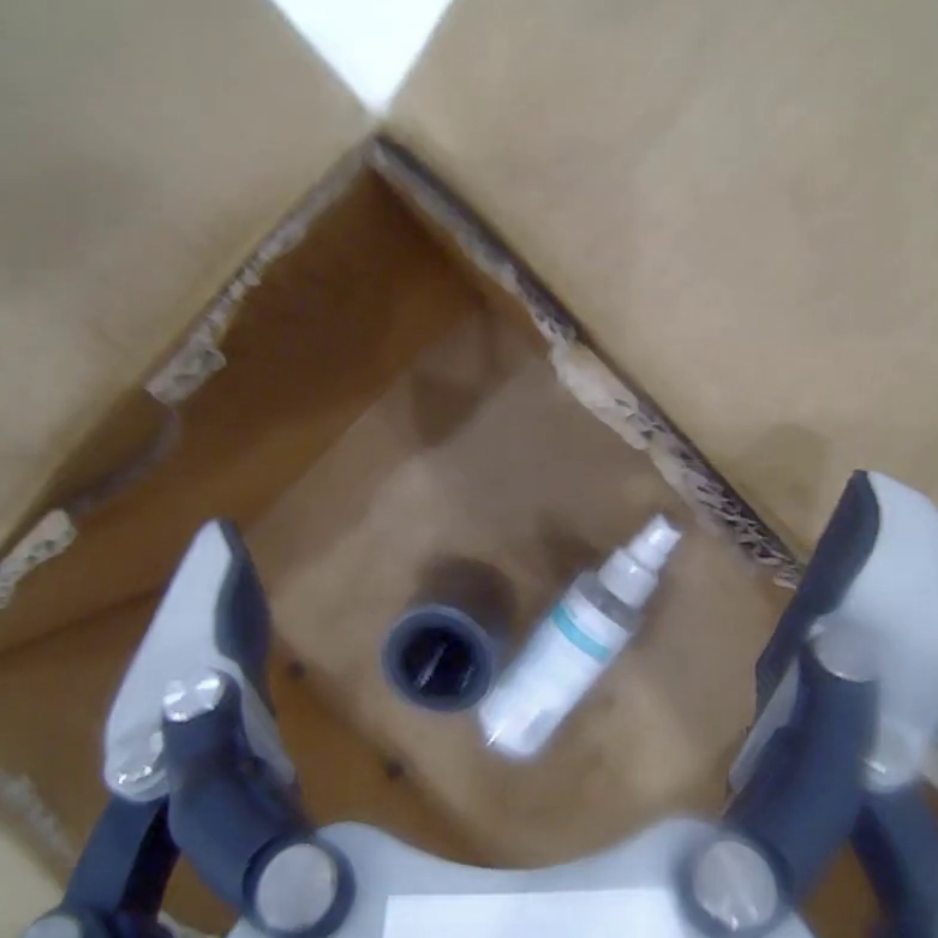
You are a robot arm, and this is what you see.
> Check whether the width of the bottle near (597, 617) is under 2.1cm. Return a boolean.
False
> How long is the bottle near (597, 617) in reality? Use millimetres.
Approximately 138mm.
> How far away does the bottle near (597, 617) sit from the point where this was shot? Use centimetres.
Looks like 26.9cm.
